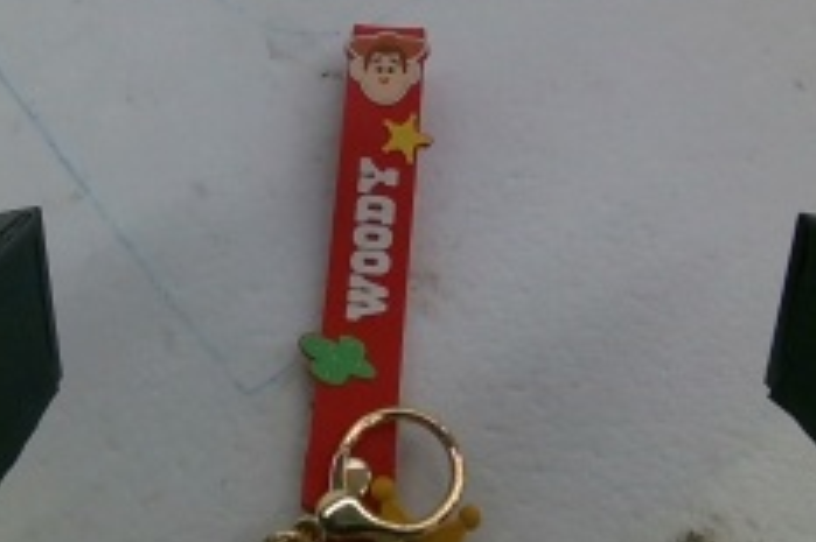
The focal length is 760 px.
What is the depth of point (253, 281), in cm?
16.2
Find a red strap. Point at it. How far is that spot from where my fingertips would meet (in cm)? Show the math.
Where the fingertips would meet: at (401, 249), depth ≈ 11.4 cm
Red strap: at (355, 351), depth ≈ 15.0 cm
Ahead = object depth − fingertip depth = 15.0 − 11.4 = 3.6 cm
Right of the fingertips ≈ -0.6 cm
Down from the fingertips ≈ 2.2 cm
Straight-line distance = √(ahead² + right² + down²) = √(3.6² + (-0.6)² + 2.2²) = 4.3 cm
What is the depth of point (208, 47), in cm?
18.5
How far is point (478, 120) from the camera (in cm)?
17.7
